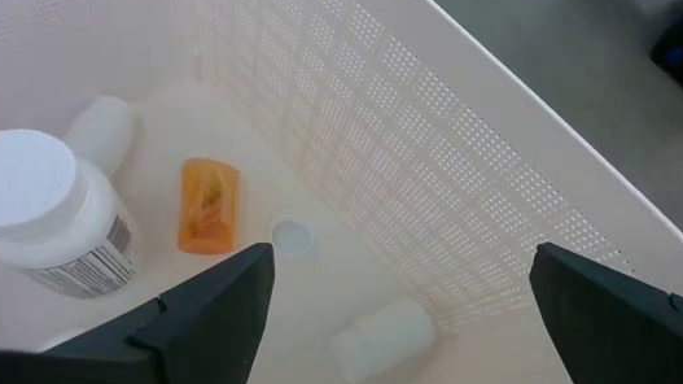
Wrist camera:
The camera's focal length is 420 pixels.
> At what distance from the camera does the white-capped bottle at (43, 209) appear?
18.2 cm
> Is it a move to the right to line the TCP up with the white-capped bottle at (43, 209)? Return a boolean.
False
